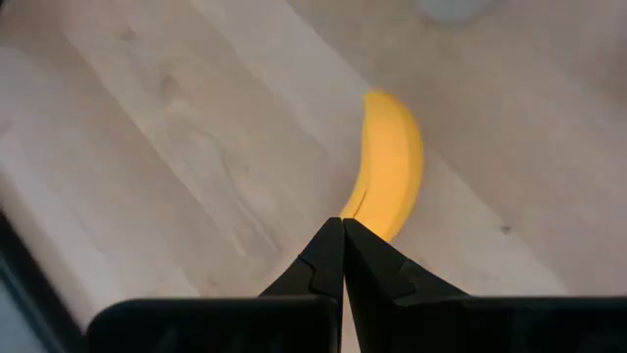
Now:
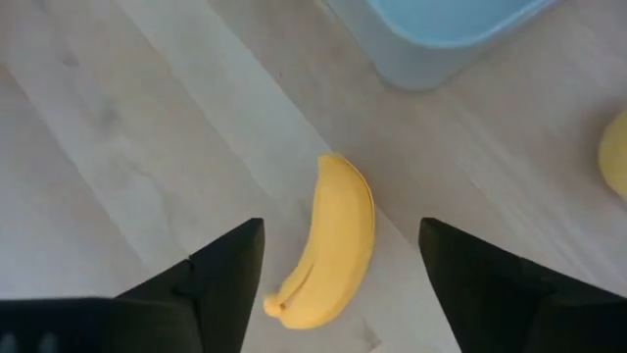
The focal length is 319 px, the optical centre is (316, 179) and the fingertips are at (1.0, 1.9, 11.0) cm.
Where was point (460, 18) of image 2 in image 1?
out of view
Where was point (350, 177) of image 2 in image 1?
[394, 107]
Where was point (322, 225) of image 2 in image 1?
[373, 153]
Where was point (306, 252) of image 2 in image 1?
[359, 181]
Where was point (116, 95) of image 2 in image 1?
[172, 62]
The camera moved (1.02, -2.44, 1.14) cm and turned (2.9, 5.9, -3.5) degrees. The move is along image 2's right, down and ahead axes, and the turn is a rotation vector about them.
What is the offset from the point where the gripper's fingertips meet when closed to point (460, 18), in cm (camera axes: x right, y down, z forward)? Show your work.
Same point in image 1: out of view, so can't triangulate
Estimated depth ≈ 15.9 cm
Right of the camera ≈ 7.3 cm
Down from the camera ≈ -8.2 cm
Offset = (right, down, depth) - fingertips = (7.3, -8.2, 15.9) - (1.0, 1.9, 11.0) = (6.3, -10.1, 4.9) cm
Between the fingers? no
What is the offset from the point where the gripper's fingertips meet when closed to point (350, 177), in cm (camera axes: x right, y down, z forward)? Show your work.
Same point in image 1: (394, 107)
Lens distortion: small
Without the rotation = (394, 107) rotated by (-2.9, -5.9, 3.5) degrees = (363, 129)
Shift in y = 129 - 177 = -48 px
Pixels from centre = 129 - 179 = -50 px
Depth = (focal length * move down - pixels from centre * move ahead) / shift = (319 * (-2.44) - (-50) * 1.14) / (-48) = (-778.36 - (-57)) / (-48) = -721.36 / (-48) = 15.0 cm
Right of the camera = (x - centre x) * depth / focal length = (350 - 316) * 15.0 / 319 = 1.6 cm
Down from the camera = (y - centre y) * depth / focal length = (177 - 179) * 15.0 / 319 = -0.1 cm
Offset = (right, down, depth) - fingertips = (1.6, -0.1, 15.0) - (1.0, 1.9, 11.0) = (0.6, -2.0, 4.0) cm
Between the fingers? no
